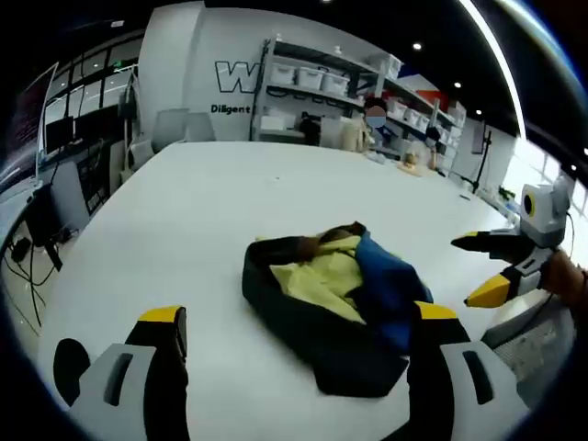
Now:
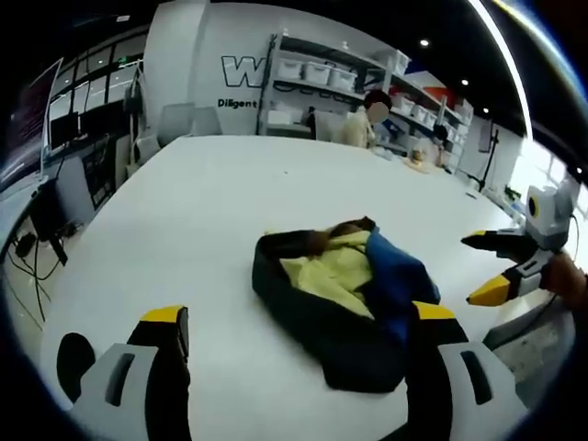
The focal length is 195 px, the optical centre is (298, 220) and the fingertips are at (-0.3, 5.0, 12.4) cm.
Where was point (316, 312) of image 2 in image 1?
[307, 318]
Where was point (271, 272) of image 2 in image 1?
[260, 279]
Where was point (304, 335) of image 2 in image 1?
[296, 342]
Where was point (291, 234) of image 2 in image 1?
[281, 241]
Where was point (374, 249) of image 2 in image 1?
[364, 254]
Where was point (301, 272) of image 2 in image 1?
[291, 278]
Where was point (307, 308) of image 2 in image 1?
[297, 314]
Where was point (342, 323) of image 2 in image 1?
[333, 329]
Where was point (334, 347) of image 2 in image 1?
[326, 353]
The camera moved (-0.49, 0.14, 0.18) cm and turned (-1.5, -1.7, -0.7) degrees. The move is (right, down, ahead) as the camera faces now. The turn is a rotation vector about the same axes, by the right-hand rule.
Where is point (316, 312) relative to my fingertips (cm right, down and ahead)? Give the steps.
Same point in image 1: (307, 318)
Lens distortion: small
Corrected for the turn = (307, 318) rotated by (1.5, 1.7, 0.7) degrees = (312, 312)
Parallax in x = 312 - 316 = -4 px, too small to triangulate
Estimated depth: about 16.3 cm
Right of the camera: about 1.7 cm
Down from the camera: about 8.4 cm
From the fingertips = (right, down, depth) - fingertips = (1.7, 8.4, 16.3) - (-0.3, 5.0, 12.4) = (2.0, 3.4, 3.9) cm
If I closed now, would that point be between the fingertips? no
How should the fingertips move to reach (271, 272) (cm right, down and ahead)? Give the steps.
Same point in image 1: (260, 279)
Lens distortion: small
Corrected for the turn = (260, 279) rotated by (1.5, 1.7, 0.7) degrees = (266, 273)
Parallax in x = 266 - 271 = -5 px, too small to triangulate
Estimated depth: about 20.1 cm
Right of the camera: about -2.9 cm
Down from the camera: about 5.5 cm
From the fingertips = (right, down, depth) - fingertips = (-2.9, 5.5, 20.1) - (-0.3, 5.0, 12.4) = (-2.6, 0.5, 7.7) cm
If I closed now, would that point be between the fingertips? no
